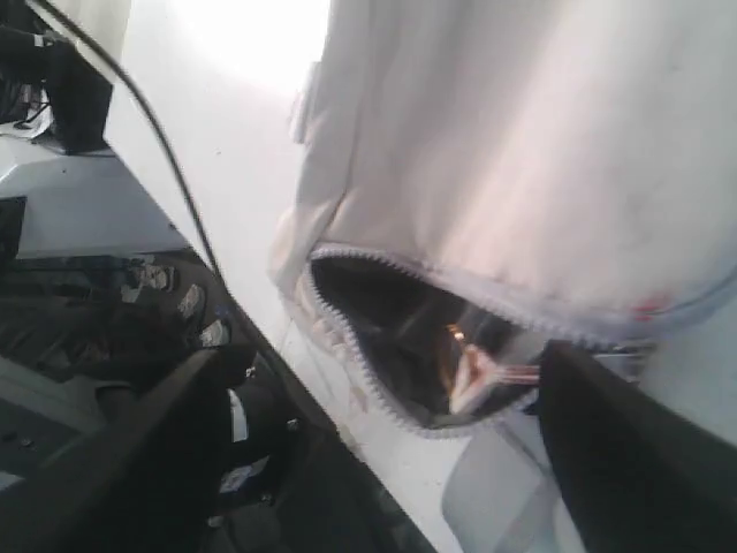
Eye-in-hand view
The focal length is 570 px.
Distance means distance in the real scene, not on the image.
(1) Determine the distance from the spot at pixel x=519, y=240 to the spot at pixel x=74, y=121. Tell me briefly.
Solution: ~122.5 centimeters
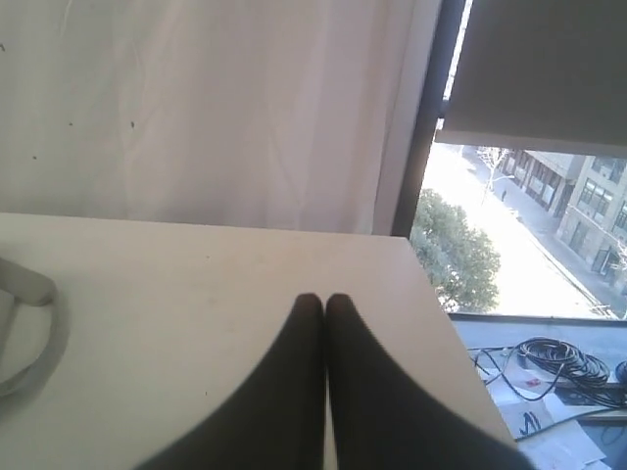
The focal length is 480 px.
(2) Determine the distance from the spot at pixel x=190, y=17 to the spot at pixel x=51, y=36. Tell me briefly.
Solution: ~20.5 centimeters
